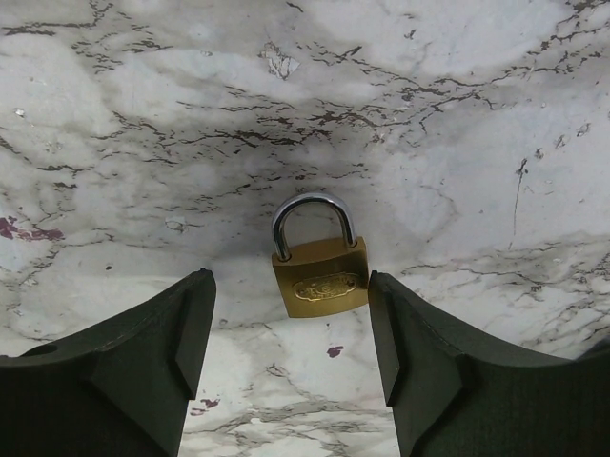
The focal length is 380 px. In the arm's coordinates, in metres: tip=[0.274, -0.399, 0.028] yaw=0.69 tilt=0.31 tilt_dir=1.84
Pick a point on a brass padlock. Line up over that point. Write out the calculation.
Brass padlock: at (319, 280)
Spot straight below the gripper: (291, 280)
Error right in the picture ≈ 0.011 m
Error up in the picture ≈ -0.001 m
Picture right, in the arm's axes = (cos(yaw), sin(yaw)) = (cos(0.69), sin(0.69)) = (0.771, 0.637)
Picture up, in the arm's axes = (-sin(yaw), cos(yaw)) = (-0.637, 0.771)
Move = error right × picture right + error up × picture up = 0.011 × (0.771, 0.637) + (-0.001) × (-0.637, 0.771) = (0.009, 0.006) m
Goal = tip + move = (0.274, -0.399) + (0.009, 0.006) = (0.283, -0.393) m
Length of the move = √(0.009² + 0.006²) = 0.011 m
Lined up to begin with (within 0.02 m)? 0.011 < 0.02, so yes
